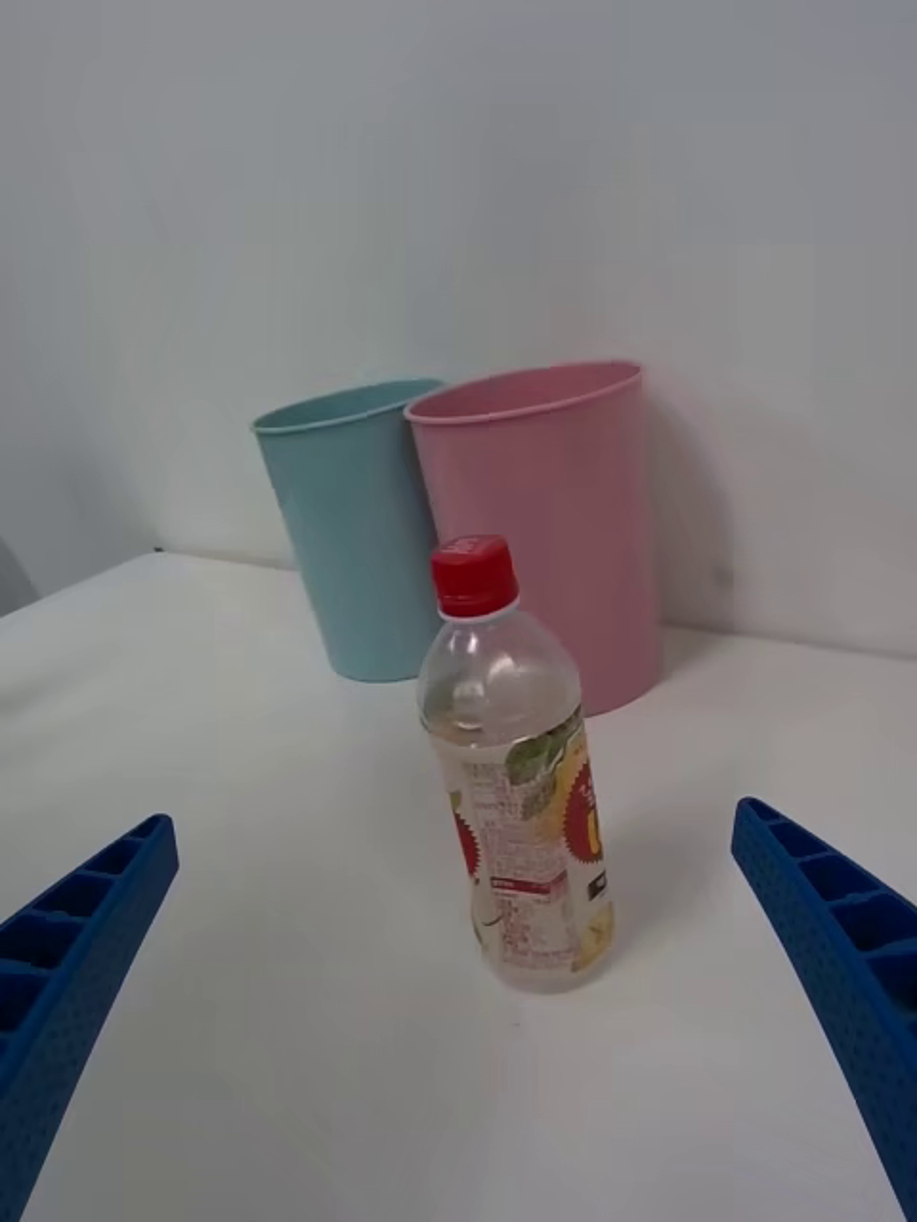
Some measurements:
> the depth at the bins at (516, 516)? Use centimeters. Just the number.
47.6
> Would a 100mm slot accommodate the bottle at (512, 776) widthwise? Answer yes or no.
yes
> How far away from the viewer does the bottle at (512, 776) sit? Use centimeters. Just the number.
29.3
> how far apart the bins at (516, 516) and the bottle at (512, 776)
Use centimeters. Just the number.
22.2
